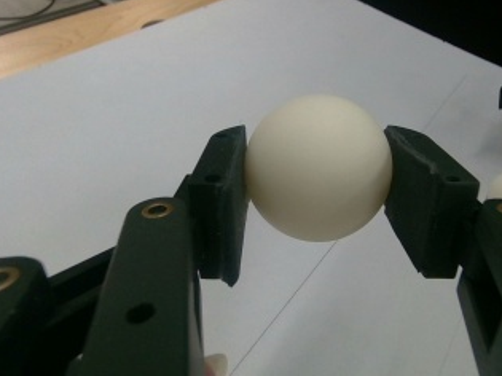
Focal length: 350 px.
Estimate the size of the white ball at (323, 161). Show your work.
True span ≈ 4.5 cm
Endpoints: (267, 219), (369, 116)
Span in the image = sqrt((369 - 267)^2 + (219 - 116)^2) = 145 px
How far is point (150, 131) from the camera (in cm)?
27.7
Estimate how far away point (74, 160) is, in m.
0.25
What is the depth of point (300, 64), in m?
0.38
